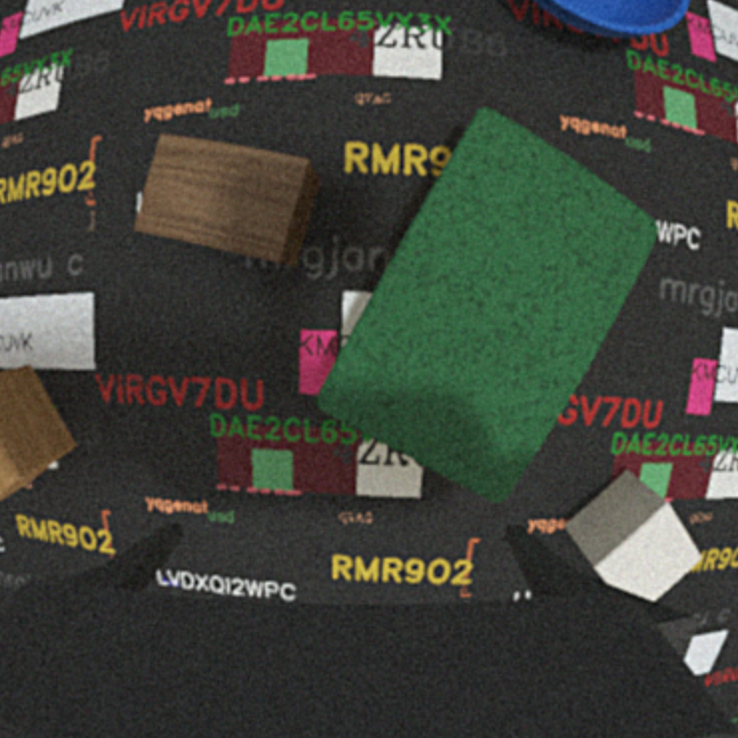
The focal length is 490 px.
Looking at the image, is the sponge near (489, 308) situated on the gripper's left or right?
Right for the sponge near (489, 308).
Looking at the image, is the block near (228, 198) situated on the gripper's left or right?
Left for the block near (228, 198).
Looking at the image, is the block near (633, 539) situated on the gripper's left or right?
Right for the block near (633, 539).
Looking at the image, is point (453, 589) situated on the gripper's left or right?
Right for point (453, 589).
Looking at the image, is point (248, 330) situated on the gripper's left or right?
Left for point (248, 330).
Looking at the image, is point (497, 585) situated on the gripper's left or right?
Right for point (497, 585).
